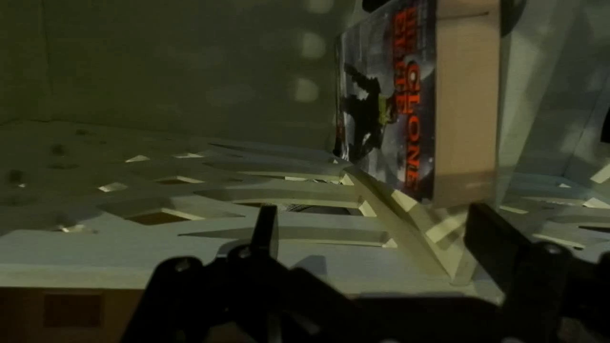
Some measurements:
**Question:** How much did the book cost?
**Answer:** The photo doesn't show what the book cost, so I can't tell.

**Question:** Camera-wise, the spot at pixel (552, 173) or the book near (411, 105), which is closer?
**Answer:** the book near (411, 105)

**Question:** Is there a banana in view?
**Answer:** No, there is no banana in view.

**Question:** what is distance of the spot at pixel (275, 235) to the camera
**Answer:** 14 cm

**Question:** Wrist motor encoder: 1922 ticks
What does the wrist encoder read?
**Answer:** 1922 ticks

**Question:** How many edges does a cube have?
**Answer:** A cube has 12 edges.

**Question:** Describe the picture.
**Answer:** In a dim, sideways view, black gripper fingers are near a pale slatted surface with cut-out openings and a dark-covered book with red lettering.

